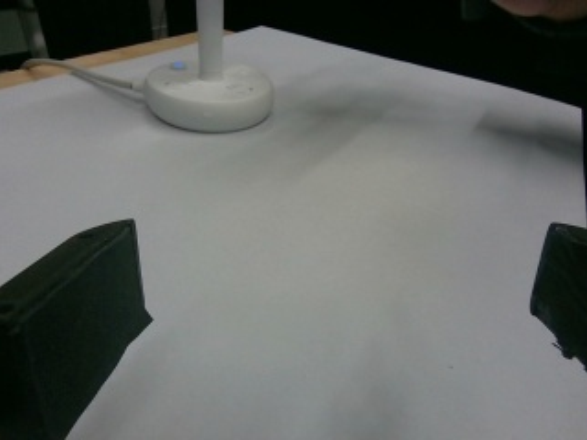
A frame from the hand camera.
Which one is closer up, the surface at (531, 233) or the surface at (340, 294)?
surface at (340, 294)
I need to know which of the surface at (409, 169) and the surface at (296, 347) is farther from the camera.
surface at (409, 169)
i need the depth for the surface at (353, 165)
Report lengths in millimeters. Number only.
327
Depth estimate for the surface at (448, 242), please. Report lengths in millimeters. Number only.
258
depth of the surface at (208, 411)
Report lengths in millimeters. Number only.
155
